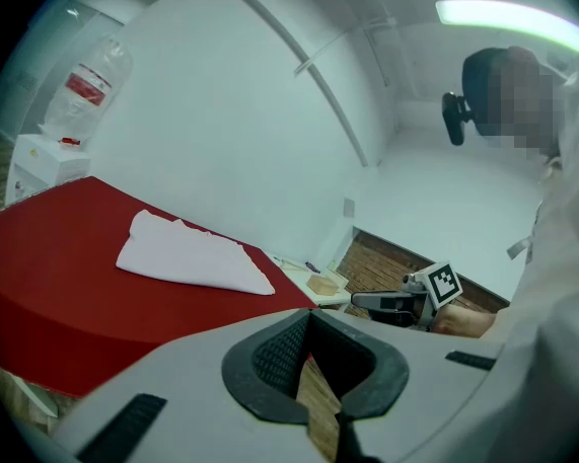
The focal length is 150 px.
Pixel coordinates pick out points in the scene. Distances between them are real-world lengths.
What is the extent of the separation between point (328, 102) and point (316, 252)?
1.450 m

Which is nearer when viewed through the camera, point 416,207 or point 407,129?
point 416,207

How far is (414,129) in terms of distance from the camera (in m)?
1.441

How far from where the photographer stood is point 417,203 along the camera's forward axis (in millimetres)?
1212

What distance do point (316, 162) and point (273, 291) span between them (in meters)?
1.060

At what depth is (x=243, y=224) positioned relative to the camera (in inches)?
41.46

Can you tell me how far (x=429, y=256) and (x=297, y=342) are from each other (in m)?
1.539

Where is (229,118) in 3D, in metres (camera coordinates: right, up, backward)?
(-0.350, 0.640, -0.739)

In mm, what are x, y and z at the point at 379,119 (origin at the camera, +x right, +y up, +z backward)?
(985, 1295, -1332)

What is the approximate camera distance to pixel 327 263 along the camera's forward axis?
1.592 metres

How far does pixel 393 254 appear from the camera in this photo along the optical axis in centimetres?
134.8

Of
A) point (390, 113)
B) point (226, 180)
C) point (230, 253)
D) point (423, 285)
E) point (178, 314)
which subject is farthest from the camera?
point (390, 113)

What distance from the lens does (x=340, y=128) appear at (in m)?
1.189

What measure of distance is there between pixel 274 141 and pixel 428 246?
1.532m

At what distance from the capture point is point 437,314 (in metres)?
0.157

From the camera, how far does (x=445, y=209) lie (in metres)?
1.011

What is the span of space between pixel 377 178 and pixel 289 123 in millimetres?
1225

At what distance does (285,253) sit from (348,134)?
1.293m

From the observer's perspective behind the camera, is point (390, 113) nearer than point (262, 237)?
No

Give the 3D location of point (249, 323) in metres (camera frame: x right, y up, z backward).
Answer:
(-0.025, -0.056, -0.084)

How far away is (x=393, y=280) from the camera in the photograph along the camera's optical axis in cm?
126.4

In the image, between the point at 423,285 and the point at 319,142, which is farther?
the point at 319,142

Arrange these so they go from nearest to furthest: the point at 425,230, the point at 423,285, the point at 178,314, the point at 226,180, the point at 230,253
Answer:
1. the point at 423,285
2. the point at 178,314
3. the point at 230,253
4. the point at 226,180
5. the point at 425,230
